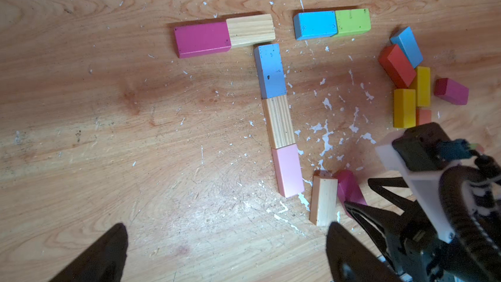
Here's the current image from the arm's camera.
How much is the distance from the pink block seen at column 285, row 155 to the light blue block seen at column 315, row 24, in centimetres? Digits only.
16.5

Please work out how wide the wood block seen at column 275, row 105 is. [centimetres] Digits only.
3.2

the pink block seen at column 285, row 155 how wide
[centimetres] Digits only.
3.2

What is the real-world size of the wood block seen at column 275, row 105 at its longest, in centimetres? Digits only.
5.9

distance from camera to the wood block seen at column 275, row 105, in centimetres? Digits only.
24.7

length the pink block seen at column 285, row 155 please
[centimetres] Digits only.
5.9

